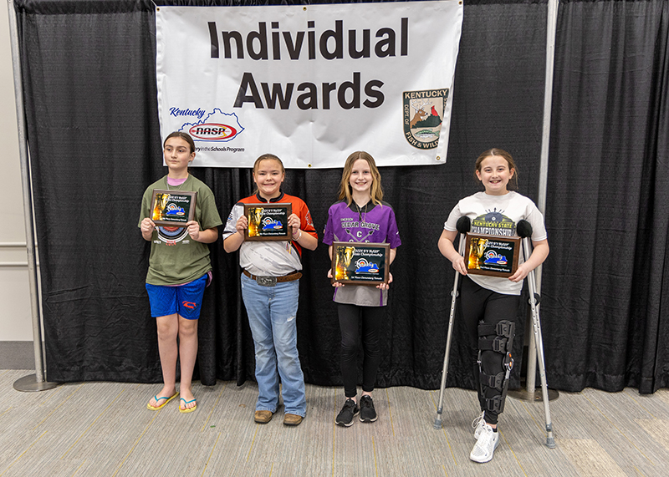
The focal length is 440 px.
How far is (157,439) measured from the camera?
2480 millimetres

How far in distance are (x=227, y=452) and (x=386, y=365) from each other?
122 cm

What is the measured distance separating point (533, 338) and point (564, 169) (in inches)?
44.2

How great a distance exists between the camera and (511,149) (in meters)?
2.85

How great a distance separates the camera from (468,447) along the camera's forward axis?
2396 millimetres

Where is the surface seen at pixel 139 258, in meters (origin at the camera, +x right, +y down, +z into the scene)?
(-1.37, 0.14, 3.06)

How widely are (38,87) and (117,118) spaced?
0.57m

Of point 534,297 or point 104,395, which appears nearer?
point 534,297

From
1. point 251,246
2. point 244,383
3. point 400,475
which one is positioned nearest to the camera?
point 400,475

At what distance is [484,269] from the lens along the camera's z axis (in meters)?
2.26

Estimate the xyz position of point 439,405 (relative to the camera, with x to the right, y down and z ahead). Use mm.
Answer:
(612, 975, 2555)

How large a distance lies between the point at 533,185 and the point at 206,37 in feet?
7.67

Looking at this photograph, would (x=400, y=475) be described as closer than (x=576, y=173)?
Yes

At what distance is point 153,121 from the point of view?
2.99 metres

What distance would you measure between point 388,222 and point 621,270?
1.66 m

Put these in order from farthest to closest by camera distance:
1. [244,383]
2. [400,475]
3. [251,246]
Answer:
[244,383], [251,246], [400,475]

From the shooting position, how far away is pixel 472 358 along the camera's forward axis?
108 inches

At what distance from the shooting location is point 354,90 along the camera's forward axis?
2.83m

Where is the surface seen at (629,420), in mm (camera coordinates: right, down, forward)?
(1787, 1105, 2656)

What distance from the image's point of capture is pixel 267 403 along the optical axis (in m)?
2.71

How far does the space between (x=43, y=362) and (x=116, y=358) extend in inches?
19.5

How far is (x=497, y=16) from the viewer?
2758mm
